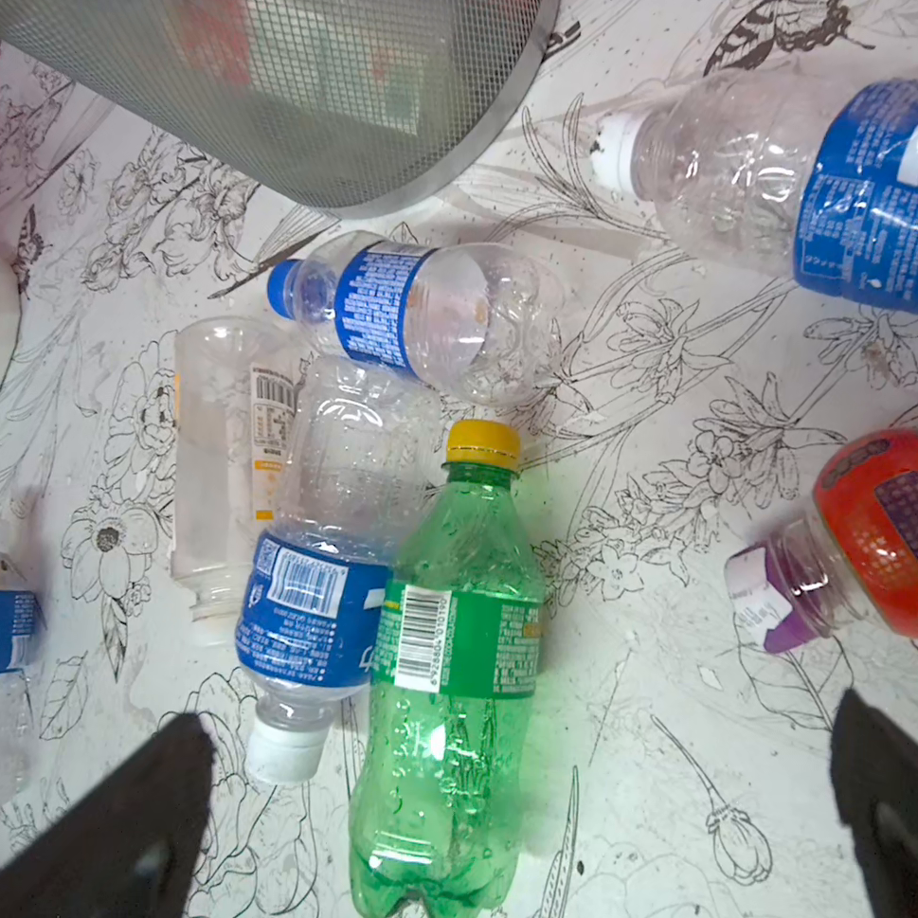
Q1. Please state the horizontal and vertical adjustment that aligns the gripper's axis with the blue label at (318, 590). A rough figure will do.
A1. 8 cm to the left, 9 cm down

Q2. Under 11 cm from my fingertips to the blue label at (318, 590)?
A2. Nope

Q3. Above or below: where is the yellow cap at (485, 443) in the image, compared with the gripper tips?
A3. Above

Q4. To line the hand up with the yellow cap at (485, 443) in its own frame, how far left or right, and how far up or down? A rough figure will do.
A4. 2 cm to the left, 4 cm down

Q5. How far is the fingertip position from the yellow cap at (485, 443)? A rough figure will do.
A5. 16 cm

